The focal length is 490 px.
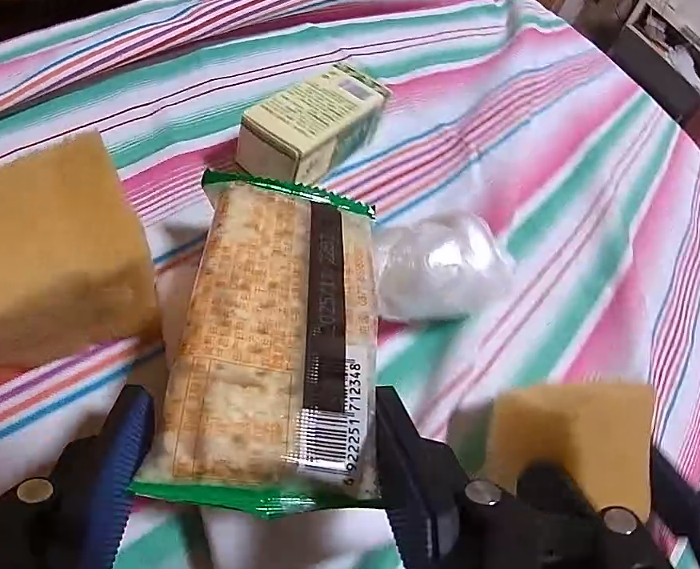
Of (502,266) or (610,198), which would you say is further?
(610,198)

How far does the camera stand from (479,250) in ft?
0.542

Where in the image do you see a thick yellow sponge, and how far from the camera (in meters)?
(25, 258), 0.091 meters

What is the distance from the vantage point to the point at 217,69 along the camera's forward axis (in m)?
0.222

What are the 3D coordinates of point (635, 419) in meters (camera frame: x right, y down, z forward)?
(0.096, 0.044, 0.139)

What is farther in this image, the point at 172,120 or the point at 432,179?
the point at 432,179

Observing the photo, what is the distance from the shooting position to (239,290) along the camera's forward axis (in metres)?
0.115

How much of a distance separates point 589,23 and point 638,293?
233.4cm

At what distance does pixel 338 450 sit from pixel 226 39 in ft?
0.738

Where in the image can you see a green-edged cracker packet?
(277, 338)

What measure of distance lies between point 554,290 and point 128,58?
0.230 meters

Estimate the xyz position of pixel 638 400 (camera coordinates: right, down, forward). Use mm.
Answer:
(100, 39, 144)

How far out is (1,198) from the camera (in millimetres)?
91

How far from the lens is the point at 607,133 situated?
35.0 centimetres

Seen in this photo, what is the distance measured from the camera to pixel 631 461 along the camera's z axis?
12.9cm

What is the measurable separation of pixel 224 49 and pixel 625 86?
1.452 feet

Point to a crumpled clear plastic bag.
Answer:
[437,258]

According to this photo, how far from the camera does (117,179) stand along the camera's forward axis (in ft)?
0.344

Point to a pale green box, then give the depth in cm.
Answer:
[313, 122], 18.1 cm

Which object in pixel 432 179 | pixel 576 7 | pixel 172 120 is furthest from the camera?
pixel 576 7

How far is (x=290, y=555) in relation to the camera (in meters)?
0.121
